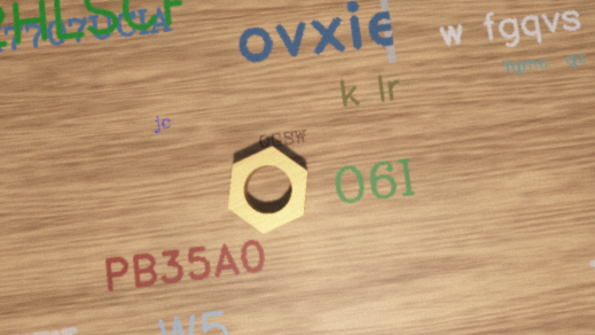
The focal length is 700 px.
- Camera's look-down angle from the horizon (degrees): 87
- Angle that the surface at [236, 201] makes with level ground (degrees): 0
